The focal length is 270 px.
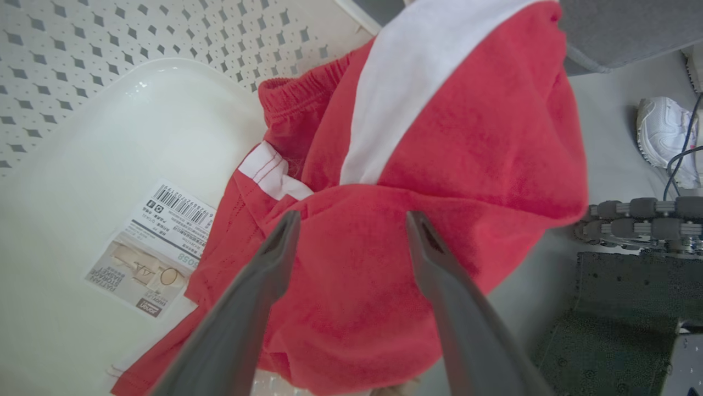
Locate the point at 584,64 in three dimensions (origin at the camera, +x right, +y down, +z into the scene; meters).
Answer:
(0.185, -0.116, 0.201)

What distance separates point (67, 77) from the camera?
6.15 inches

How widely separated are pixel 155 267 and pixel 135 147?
0.093 m

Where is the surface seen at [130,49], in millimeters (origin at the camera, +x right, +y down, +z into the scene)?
(-149, -107, 167)

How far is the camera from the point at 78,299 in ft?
0.574

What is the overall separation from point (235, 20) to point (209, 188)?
126 millimetres

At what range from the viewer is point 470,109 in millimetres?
96

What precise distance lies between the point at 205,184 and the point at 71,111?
3.87 inches

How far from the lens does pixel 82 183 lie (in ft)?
0.594

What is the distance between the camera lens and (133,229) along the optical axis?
7.56 inches

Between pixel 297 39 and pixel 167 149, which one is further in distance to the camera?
pixel 167 149

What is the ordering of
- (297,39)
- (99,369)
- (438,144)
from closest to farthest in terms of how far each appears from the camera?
(438,144) → (297,39) → (99,369)

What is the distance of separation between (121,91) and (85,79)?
2.2 centimetres

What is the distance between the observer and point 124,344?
0.182 m

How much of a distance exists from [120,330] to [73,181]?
11.3cm

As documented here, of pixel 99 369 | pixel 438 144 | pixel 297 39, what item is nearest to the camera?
pixel 438 144

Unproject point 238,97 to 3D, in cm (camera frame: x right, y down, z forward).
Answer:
(-8.4, -8.2, 19.0)

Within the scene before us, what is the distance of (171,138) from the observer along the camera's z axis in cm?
20.5

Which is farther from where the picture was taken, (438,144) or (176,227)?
(176,227)

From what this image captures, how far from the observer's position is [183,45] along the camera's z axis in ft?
0.536

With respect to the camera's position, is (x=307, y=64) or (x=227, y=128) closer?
(x=307, y=64)

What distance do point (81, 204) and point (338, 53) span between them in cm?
21.0

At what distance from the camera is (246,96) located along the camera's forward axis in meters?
0.187
